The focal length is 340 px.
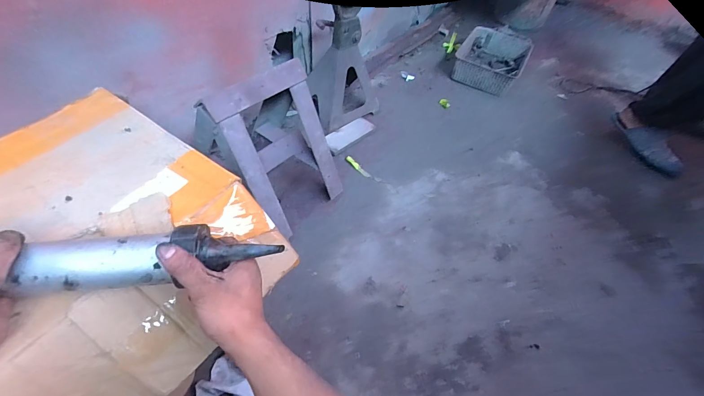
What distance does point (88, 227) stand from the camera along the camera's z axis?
401mm

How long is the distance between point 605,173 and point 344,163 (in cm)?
85.1

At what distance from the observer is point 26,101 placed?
582mm

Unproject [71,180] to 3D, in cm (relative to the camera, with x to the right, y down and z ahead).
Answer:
(-37.4, -2.3, 44.6)

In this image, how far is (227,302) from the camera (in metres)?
0.320

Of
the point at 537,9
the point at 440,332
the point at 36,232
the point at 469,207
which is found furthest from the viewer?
the point at 537,9

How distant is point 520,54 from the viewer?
140.1 cm

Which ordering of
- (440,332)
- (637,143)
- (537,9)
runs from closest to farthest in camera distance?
(440,332) → (637,143) → (537,9)

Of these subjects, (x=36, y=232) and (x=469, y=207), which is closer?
(x=36, y=232)

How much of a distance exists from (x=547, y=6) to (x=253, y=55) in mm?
1397

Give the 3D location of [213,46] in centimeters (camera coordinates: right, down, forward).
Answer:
(-34.5, -37.5, 83.3)

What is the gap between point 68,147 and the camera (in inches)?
19.06

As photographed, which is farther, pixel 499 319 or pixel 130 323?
pixel 499 319

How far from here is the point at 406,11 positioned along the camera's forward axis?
1.492 m

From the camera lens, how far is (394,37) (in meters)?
1.485

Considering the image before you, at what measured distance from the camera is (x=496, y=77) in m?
1.275

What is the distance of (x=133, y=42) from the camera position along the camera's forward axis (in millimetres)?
671

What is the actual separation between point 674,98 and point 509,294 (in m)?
0.764

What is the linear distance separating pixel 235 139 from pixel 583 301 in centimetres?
84.3

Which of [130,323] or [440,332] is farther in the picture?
[440,332]

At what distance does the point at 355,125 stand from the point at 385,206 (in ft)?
1.139

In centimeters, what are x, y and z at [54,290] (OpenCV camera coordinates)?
(-28.7, 8.9, 32.3)

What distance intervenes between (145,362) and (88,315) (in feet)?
0.255
